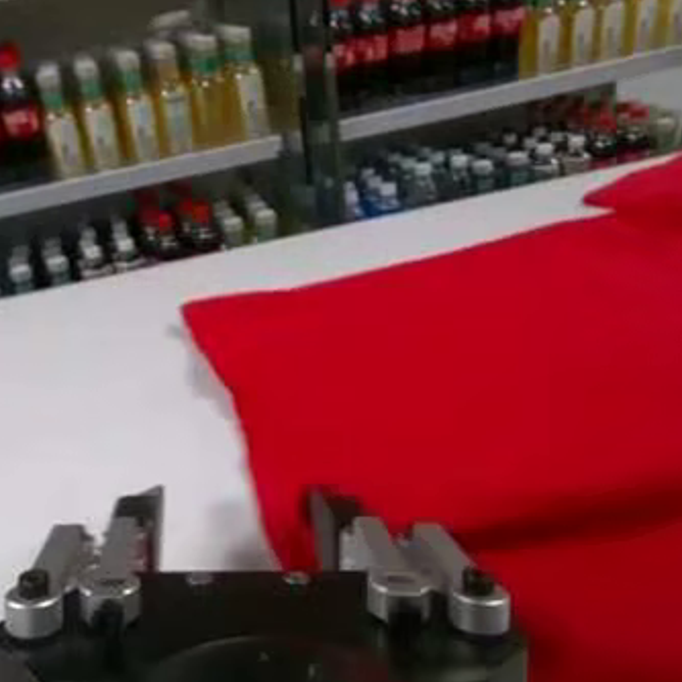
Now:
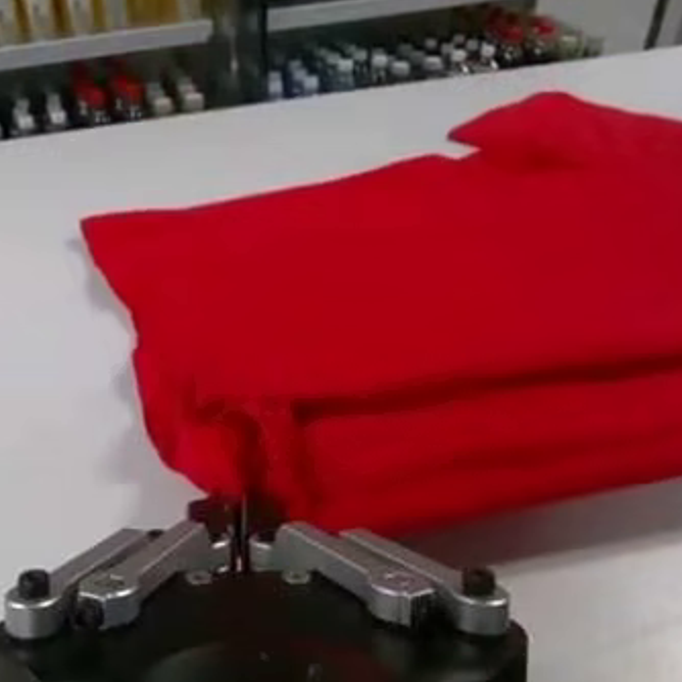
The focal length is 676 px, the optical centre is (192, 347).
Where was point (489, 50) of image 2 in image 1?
[576, 140]
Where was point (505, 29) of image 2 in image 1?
[591, 118]
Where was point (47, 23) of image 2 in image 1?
[112, 153]
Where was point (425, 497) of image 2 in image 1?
out of view
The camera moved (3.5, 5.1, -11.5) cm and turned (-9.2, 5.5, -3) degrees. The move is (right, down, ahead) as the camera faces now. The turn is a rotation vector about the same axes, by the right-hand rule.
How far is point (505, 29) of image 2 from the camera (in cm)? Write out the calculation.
In image 1: (591, 118)
Lens distortion: small
Without the rotation = (591, 118) rotated by (9.2, -5.5, 3) degrees = (545, 26)
Shift in x = 545 - 505 = 40 px
Pixels from centre = 545 - 192 = 353 px
Depth = (focal length × move right - pixels from centre × move ahead) / shift = (676 × 3.5 - 353 × (-11.5)) / 40 = (2366 - (-4059.5)) / 40 = 6425.5 / 40 = 160.6 cm
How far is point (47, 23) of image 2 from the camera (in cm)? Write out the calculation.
In image 1: (112, 153)
Lens distortion: small
Without the rotation = (112, 153) rotated by (9.2, -5.5, 3) degrees = (52, 18)
Shift in x = 52 - 47 = 5 px, too small to triangulate
Estimated depth ≈ 129.9 cm
